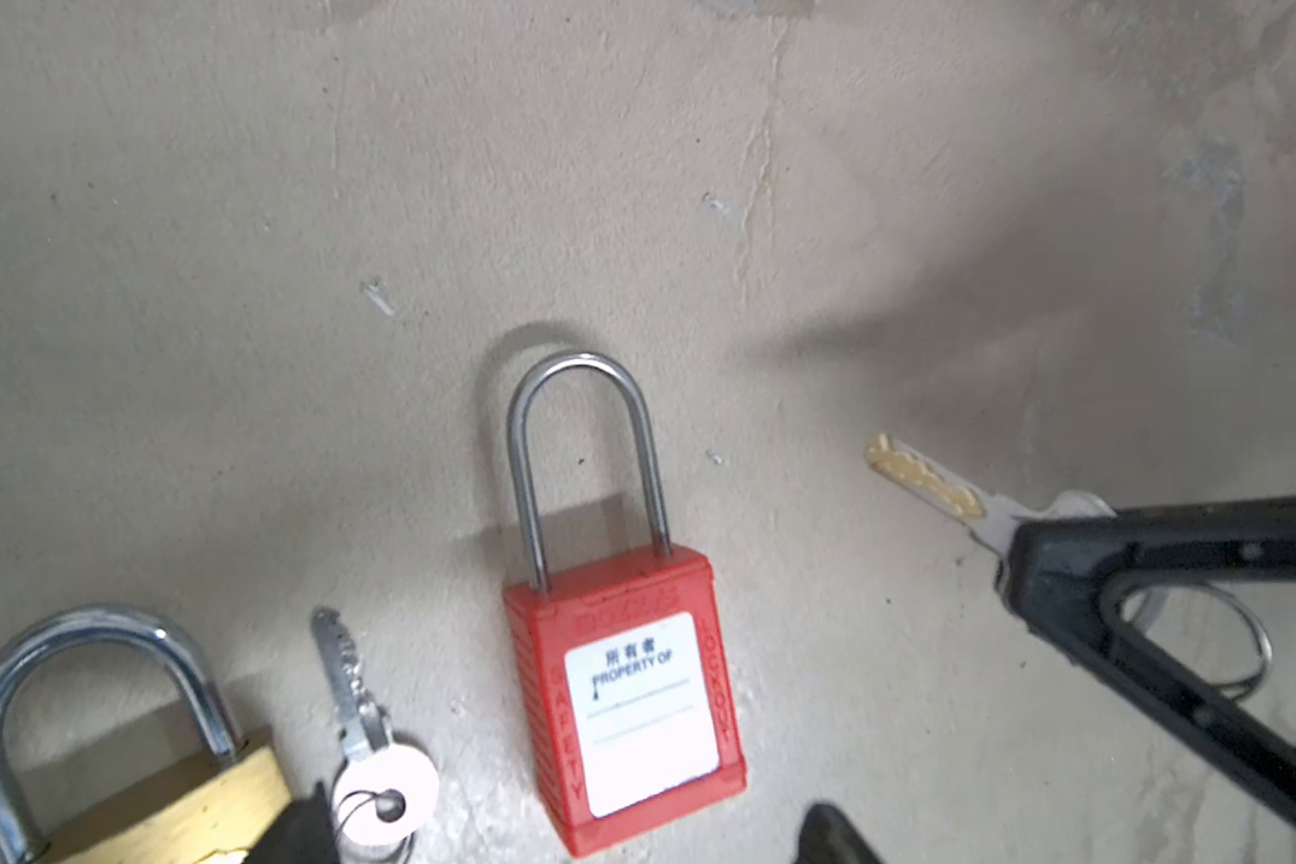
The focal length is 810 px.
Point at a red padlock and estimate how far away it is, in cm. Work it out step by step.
Location: (615, 629)
Edge pixels: (509, 616), (713, 579)
Size in pixels = √((713 − 509)² + (616 − 579)²) = 207 px
True size ≈ 4.0 cm
Depth = focal length × true size / size in pixels = 810 × 4.0 / 207 = 15.7 cm
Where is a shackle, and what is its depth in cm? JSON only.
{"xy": [133, 629], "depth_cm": 13.7}
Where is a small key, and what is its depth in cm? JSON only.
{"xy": [390, 785], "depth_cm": 15.8}
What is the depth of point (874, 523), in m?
0.195
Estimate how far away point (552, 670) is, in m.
0.150
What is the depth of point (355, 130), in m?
0.159
